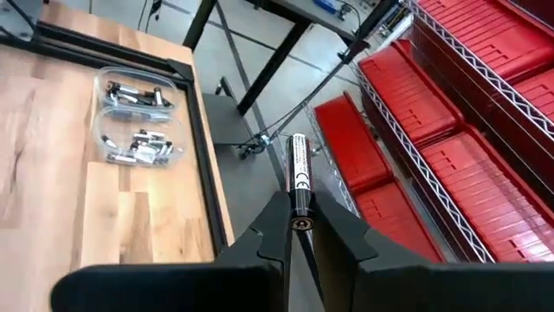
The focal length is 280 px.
Prompt: does point 331,276 sit closer to the lens than the dark battery at 296,169 does
Write 1 for yes and 0 for no.
Response: 1

Prompt: Out of point 360,251 and point 494,35, which is closer in?
Response: point 360,251

Prompt: For this image, determine the depth of point 128,201. (Unit: m)
Response: 0.441 m

Prompt: Point 415,12 or point 170,152, farther from camera?
Response: point 415,12

Prompt: Please report the distance between the lens and point 263,179. (Unit: m)
Response: 1.802 m

Prompt: How far is point 170,152 to the dark battery at 296,169, in m?
Response: 0.474 m

